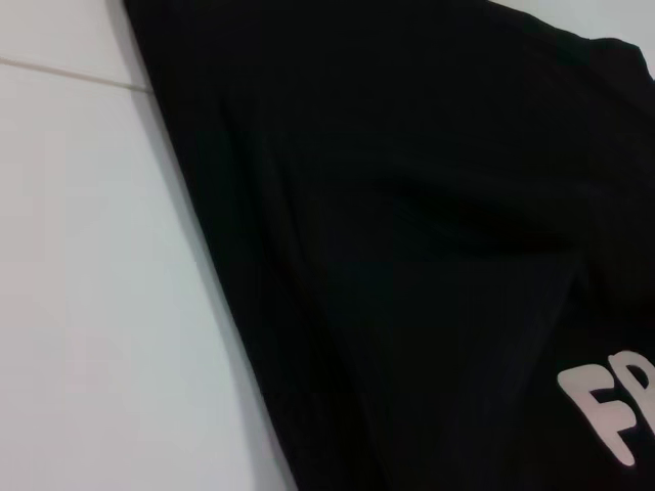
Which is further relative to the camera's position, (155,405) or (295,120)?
(295,120)

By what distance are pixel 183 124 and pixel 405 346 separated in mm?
136

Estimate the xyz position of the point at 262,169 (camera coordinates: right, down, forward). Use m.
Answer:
(-0.025, -0.035, 0.273)

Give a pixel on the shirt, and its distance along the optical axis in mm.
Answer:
(409, 205), 306 mm

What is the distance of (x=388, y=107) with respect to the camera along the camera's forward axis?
35.7 cm

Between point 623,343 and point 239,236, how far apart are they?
206mm

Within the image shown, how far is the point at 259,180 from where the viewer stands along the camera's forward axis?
0.881ft

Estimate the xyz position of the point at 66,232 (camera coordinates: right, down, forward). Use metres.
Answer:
(-0.089, -0.006, 0.219)

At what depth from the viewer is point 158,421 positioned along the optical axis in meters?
0.19

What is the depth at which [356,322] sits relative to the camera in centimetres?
23.9

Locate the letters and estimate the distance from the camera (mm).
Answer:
(613, 404), 285 mm

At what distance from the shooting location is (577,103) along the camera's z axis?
0.48 meters

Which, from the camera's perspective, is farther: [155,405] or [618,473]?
[618,473]

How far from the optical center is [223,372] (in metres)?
0.21

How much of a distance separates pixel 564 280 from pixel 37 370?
0.25 m

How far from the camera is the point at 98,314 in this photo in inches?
8.11

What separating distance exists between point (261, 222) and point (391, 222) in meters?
0.07

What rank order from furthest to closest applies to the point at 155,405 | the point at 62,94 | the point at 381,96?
the point at 381,96
the point at 62,94
the point at 155,405

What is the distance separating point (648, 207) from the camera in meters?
0.41
